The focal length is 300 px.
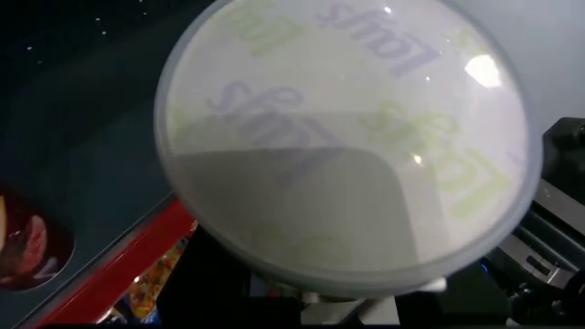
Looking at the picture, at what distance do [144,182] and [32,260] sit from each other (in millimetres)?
119

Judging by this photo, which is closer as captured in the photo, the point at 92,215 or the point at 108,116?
the point at 92,215

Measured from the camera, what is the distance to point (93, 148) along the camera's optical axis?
357mm

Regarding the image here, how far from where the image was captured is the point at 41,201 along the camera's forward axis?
12.39 inches

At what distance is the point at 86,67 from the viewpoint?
0.432 m

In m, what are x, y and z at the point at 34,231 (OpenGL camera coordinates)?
(-0.212, -0.052, -0.245)

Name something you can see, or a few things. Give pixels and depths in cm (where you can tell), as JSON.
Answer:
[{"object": "frosted white plastic lid", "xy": [343, 145]}, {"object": "dark grey shelf", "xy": [101, 196], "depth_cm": 32.4}]

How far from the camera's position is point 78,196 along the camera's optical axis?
32.2 centimetres

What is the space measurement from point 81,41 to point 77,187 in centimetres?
24.4

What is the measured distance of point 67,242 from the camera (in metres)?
0.283

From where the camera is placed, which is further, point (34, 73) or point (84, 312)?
point (34, 73)

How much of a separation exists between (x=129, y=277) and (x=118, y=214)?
0.216 feet

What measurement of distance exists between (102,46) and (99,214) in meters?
0.289

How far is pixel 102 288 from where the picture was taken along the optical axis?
28.1cm

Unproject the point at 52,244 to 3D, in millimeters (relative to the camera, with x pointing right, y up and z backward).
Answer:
(-211, -67, -262)

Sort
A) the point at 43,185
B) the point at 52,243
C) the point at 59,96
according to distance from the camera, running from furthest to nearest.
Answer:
the point at 59,96
the point at 43,185
the point at 52,243

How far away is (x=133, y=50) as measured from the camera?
1.507 feet

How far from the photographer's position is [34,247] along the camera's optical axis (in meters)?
0.244
